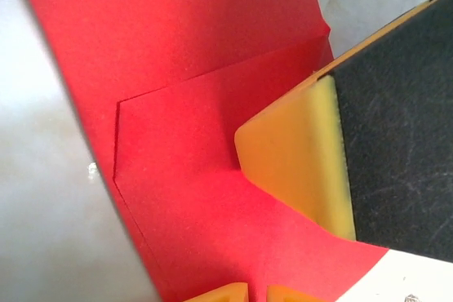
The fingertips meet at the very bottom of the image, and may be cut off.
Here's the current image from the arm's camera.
the red paper @ 132,45 side-to-side offset relative to the gripper:
3 centimetres to the left.
forward reach from the jaw tips to the red paper @ 132,45:
2 centimetres.
wrist frame vert delta from the tool axis to the red paper @ 132,45:
7 centimetres up.
